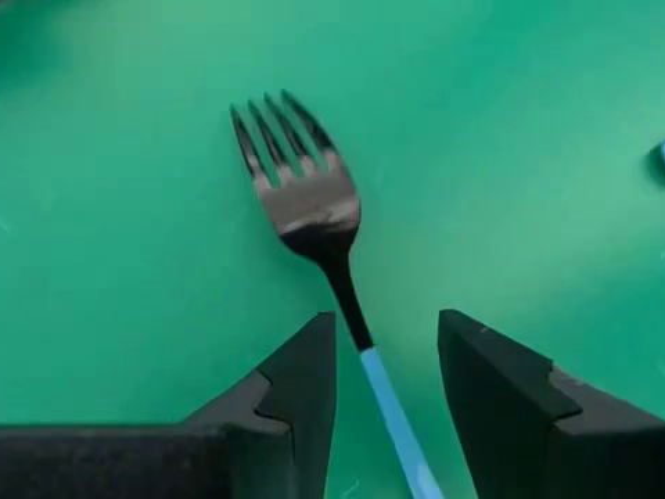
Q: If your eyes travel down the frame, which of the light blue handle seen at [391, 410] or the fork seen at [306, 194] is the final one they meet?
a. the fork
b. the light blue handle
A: b
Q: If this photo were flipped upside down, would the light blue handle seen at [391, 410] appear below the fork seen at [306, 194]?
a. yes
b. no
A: b
